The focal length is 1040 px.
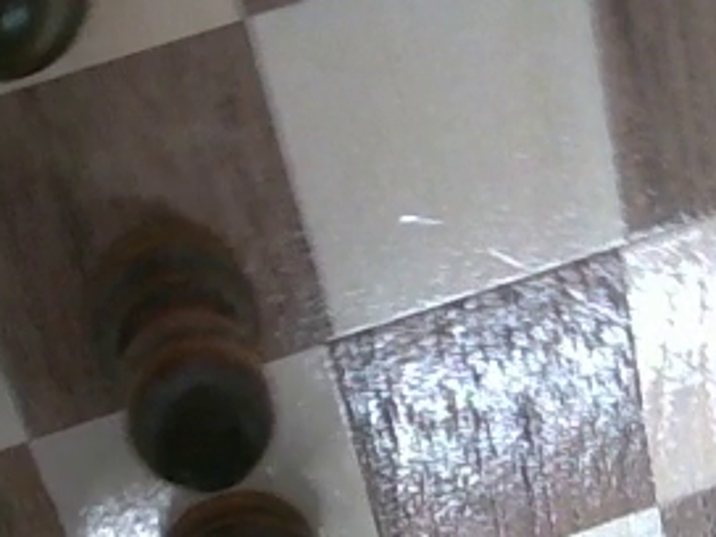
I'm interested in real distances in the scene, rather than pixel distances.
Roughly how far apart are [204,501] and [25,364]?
0.073ft

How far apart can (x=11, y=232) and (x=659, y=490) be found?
7.2cm

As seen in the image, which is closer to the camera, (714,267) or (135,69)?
(135,69)

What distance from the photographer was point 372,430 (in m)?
0.102

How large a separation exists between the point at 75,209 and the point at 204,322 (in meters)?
0.020

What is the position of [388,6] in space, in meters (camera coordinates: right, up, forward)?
(0.002, 0.022, 0.090)

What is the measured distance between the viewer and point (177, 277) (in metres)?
0.085

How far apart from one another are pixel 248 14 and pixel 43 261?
2.7cm

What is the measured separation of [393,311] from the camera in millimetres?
99

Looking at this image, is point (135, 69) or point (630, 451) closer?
point (135, 69)

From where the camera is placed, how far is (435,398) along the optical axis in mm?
103

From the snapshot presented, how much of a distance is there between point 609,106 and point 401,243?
2.3 cm

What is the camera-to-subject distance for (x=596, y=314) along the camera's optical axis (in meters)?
0.104

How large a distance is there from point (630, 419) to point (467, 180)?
3.2 centimetres

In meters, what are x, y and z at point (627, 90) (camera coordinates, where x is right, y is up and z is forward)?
(0.024, 0.016, 0.098)

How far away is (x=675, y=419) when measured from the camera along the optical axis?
0.111 metres

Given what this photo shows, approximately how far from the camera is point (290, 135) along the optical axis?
0.298 feet

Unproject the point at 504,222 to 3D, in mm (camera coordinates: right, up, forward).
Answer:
(13, 4, 99)

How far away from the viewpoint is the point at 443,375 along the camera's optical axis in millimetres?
102

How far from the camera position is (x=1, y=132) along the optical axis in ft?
0.277
